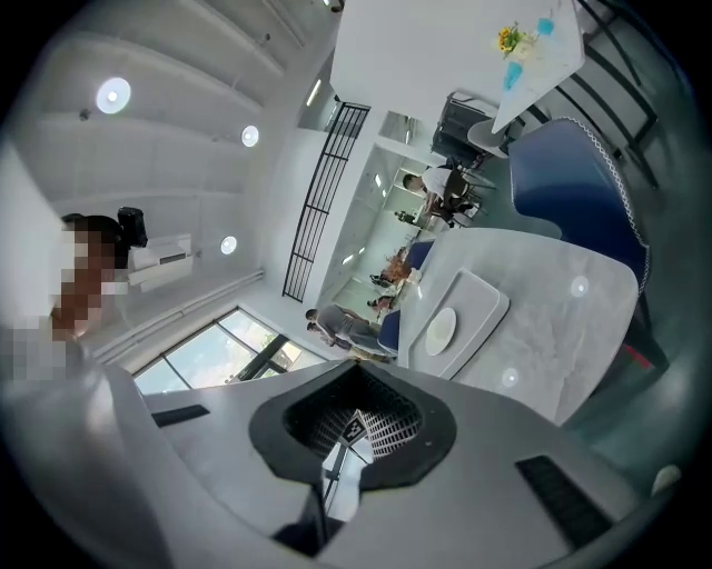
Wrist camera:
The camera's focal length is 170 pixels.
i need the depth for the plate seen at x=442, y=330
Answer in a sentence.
I'd estimate 0.48m.
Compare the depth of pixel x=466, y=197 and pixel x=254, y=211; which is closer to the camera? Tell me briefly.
Closer: pixel x=466, y=197
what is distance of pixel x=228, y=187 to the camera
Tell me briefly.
Roughly 3.44m.
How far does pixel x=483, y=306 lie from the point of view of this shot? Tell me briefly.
Estimated at 0.34m.
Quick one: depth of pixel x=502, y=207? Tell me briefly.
1.44m.
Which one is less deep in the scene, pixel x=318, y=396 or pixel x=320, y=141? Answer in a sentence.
The closer one is pixel x=318, y=396.
